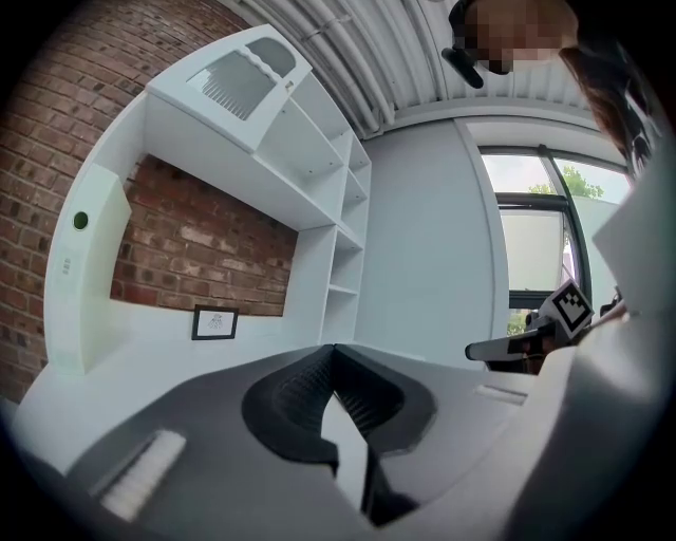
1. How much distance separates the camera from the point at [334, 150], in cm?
~62.3 cm
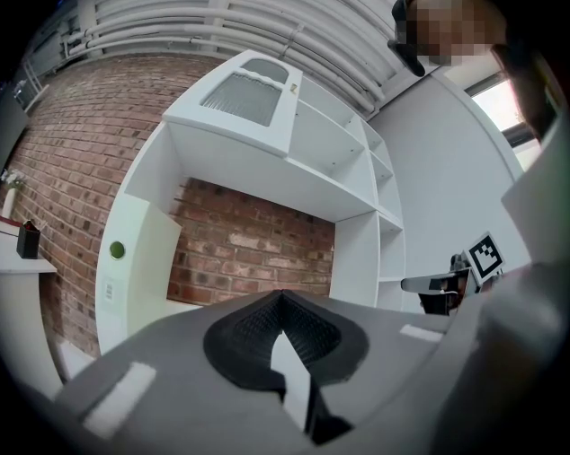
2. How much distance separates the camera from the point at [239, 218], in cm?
~54.0 cm
